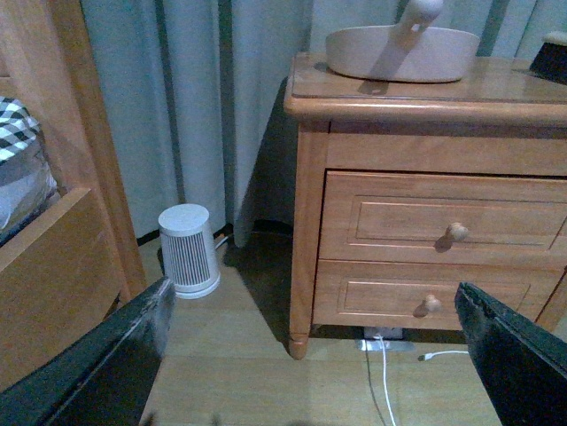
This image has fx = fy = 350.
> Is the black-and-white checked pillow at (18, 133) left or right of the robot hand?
left
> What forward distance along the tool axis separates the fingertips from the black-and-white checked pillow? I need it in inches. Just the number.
11.3
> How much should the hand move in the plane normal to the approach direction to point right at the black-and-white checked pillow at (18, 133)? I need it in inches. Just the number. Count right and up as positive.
[-11.3, -1.5]
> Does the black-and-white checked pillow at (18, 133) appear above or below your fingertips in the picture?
above
